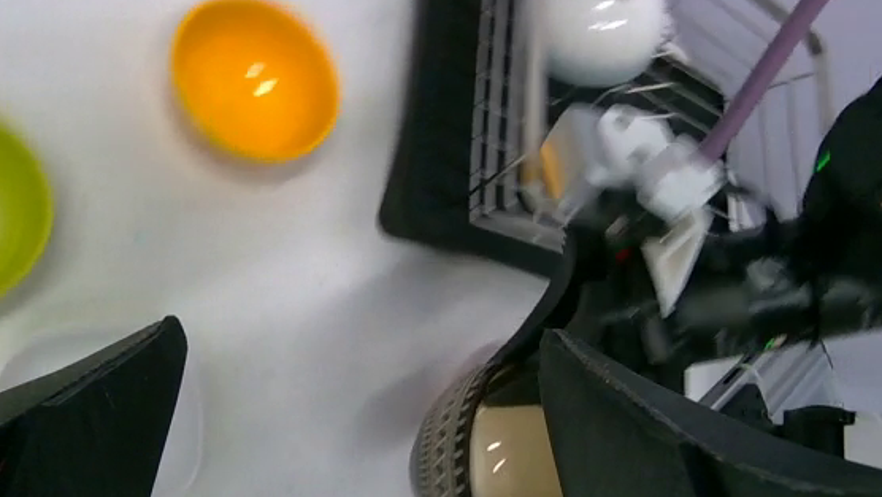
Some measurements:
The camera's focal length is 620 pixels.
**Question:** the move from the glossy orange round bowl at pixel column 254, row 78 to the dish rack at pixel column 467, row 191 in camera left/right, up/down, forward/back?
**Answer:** right by 15.4 centimeters, down by 7.1 centimeters, forward by 6.1 centimeters

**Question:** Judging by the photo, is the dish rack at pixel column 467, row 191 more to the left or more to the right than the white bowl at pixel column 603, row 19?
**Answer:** left

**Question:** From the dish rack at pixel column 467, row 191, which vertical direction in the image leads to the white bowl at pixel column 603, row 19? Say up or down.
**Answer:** up

